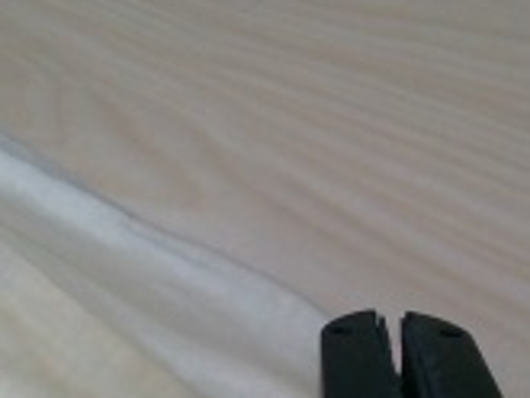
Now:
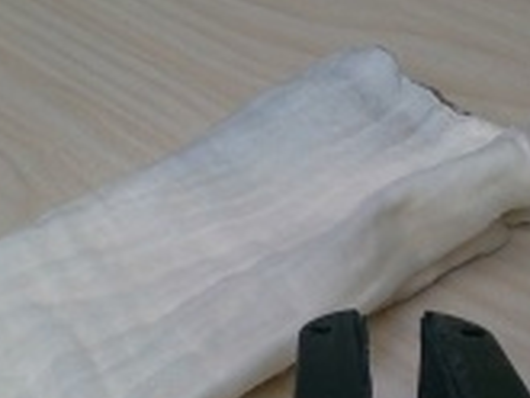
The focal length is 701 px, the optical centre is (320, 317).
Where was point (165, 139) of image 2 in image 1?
[159, 48]
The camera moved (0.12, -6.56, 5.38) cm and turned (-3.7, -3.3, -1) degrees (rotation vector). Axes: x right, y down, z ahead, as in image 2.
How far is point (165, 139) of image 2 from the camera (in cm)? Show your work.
Match in image 1: (159, 48)
Lens distortion: small
Without the rotation = (159, 48) rotated by (3.7, 3.3, 1) degrees = (202, -4)
Disparity in y = -4 - 139 = -143 px
Pixels from centre = -4 - 317 = -321 px
Depth = (focal length * move down - pixels from centre * move ahead) / disparity = (701 * (-6.56) - (-321) * 5.38) / (-143) = (-4598.56 - (-1726.98)) / (-143) = -2871.58 / (-143) = 20.1 cm
